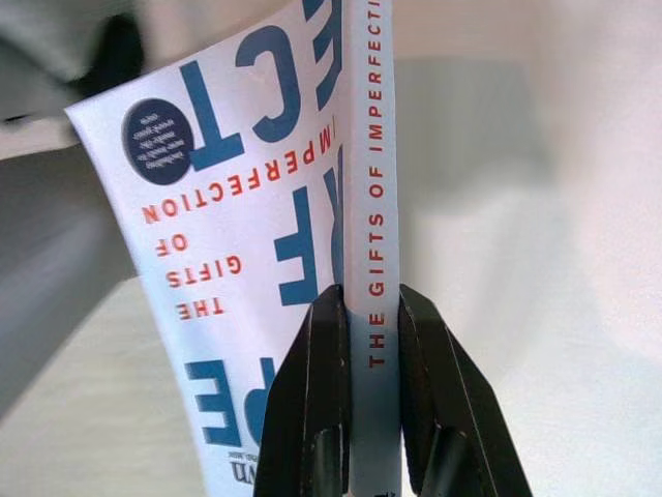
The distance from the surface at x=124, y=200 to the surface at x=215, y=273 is 50 millimeters.
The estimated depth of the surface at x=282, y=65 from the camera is 148 millimeters.
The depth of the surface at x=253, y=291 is 163 millimeters.
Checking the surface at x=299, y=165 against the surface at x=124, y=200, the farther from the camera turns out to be the surface at x=124, y=200.
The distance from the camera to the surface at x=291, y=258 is 155 millimeters.
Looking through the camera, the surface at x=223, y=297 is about 169 millimeters away.
